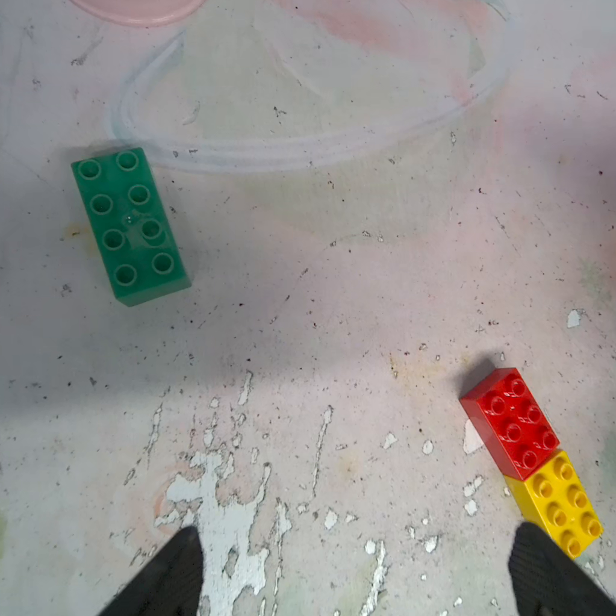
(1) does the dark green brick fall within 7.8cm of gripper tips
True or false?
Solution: false
